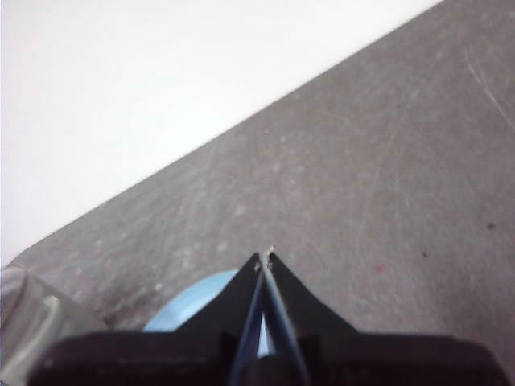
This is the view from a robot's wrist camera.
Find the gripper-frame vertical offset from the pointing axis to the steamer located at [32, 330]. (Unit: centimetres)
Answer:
14.7 cm down
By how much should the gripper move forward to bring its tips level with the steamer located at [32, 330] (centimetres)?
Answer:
around 12.8 cm
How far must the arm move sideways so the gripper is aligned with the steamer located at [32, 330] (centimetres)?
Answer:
19.5 cm to the left
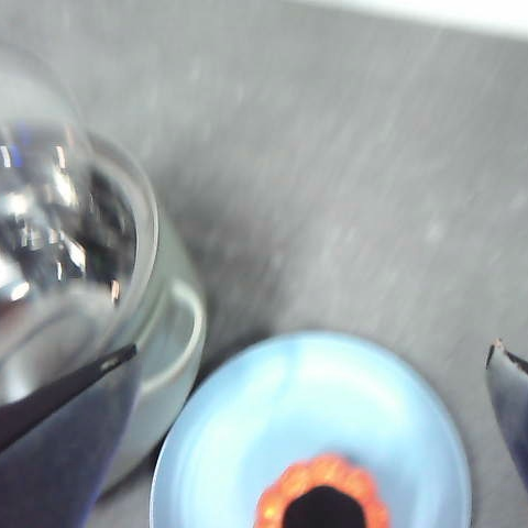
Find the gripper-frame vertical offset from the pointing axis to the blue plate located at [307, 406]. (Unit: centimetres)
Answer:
15.8 cm down
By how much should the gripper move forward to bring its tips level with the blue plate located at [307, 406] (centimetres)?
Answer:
around 18.5 cm
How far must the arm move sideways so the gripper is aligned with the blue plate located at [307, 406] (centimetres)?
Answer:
0.6 cm to the left
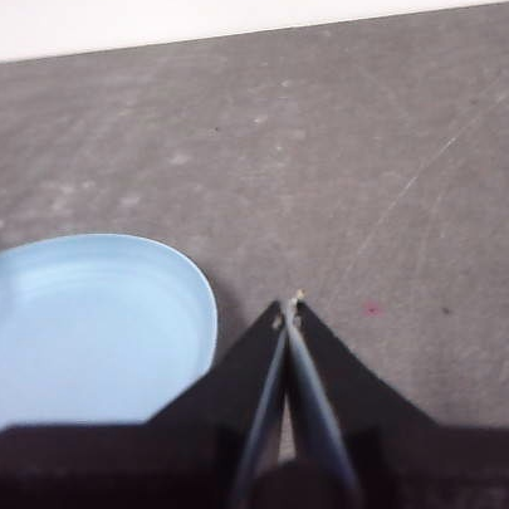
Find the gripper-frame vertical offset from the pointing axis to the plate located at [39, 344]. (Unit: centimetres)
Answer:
11.2 cm down
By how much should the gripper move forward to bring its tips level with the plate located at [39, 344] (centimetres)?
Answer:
around 14.9 cm
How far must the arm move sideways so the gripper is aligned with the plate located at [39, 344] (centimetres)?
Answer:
13.6 cm to the left
